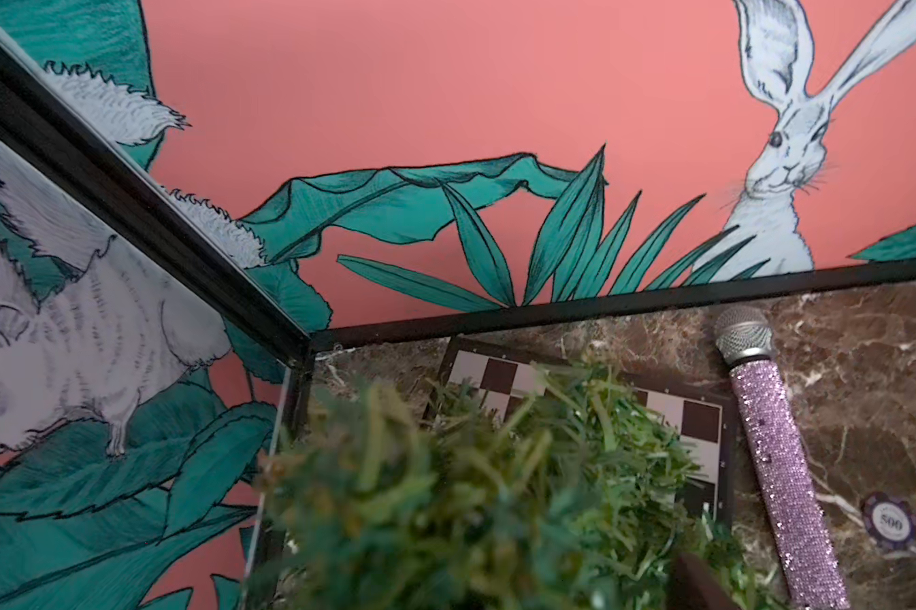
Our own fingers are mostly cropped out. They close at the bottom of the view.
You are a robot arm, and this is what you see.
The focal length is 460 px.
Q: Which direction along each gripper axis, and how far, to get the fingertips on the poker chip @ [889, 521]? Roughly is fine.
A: 302 millimeters to the right, 222 millimeters down, 202 millimeters forward.
